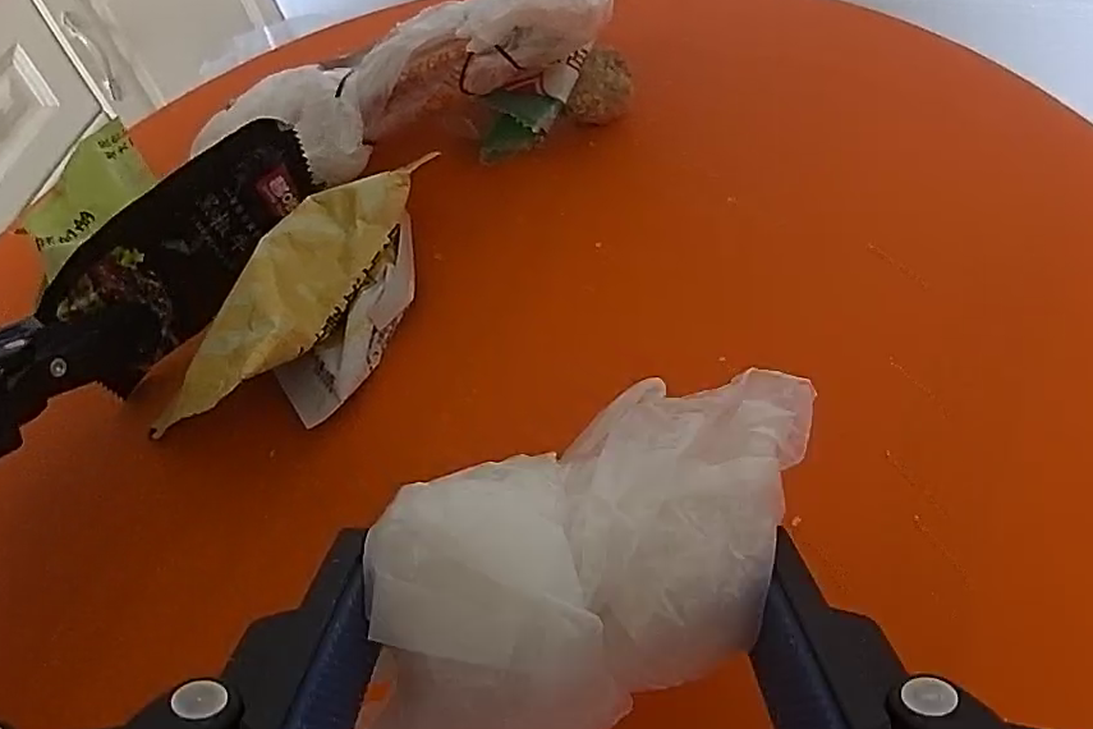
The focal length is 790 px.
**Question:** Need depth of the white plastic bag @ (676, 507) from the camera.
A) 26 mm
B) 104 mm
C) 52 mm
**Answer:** B)

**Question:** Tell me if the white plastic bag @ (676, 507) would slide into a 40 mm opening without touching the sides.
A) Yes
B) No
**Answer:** A)

